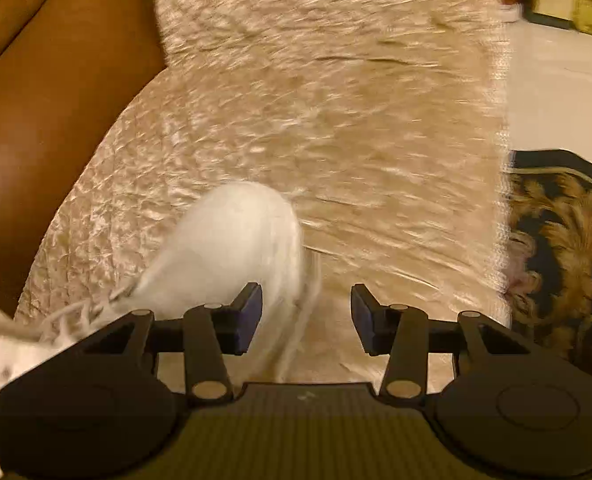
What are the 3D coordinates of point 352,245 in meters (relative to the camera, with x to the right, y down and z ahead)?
(0.044, 0.004, 0.254)

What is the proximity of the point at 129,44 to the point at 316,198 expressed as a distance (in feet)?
1.579

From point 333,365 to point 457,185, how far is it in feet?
0.594

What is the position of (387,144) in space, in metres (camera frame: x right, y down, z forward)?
(0.084, -0.087, 0.286)

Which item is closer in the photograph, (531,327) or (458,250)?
(458,250)

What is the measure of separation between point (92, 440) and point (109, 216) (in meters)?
0.363

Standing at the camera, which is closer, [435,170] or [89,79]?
[435,170]

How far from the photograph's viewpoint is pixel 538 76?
785 mm

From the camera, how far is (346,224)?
263 millimetres

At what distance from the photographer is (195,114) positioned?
0.386m

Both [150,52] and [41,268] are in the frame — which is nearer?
[41,268]

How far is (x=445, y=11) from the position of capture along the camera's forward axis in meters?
0.320

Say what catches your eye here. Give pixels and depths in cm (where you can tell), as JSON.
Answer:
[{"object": "white shoe", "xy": [225, 247]}, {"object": "quilted beige sofa cover", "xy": [349, 123], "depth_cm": 30.8}, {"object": "patterned rug", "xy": [579, 229], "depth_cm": 50.2}]

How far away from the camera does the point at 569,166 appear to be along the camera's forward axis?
1.924 ft

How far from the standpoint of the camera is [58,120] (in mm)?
397

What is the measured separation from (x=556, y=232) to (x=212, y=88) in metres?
0.674

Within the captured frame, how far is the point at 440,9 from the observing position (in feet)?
1.046

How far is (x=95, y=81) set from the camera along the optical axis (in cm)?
43.1
